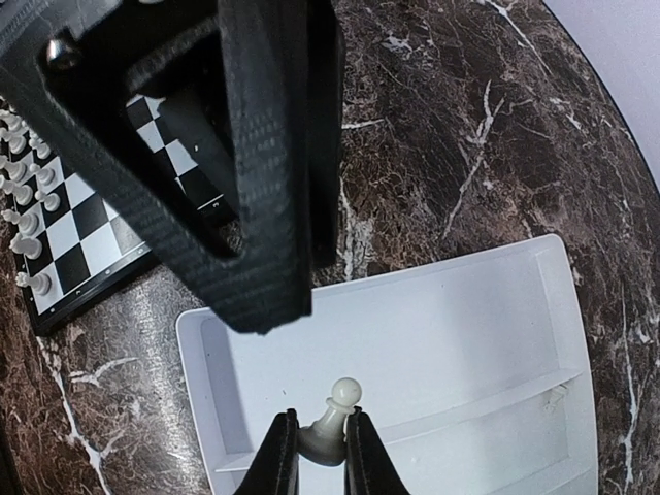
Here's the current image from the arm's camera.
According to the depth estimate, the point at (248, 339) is 23.1 centimeters from the camera.
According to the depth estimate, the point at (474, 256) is 23.4 centimeters from the camera.
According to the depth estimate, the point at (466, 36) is 29.8 centimeters from the camera.
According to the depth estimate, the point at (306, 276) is 6.1 centimeters from the camera.
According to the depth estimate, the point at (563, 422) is 21.0 centimeters from the camera.
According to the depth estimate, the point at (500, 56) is 29.2 centimeters from the camera.
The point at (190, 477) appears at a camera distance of 20.8 centimeters.
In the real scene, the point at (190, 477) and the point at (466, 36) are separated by 46.5 centimeters, point to point.
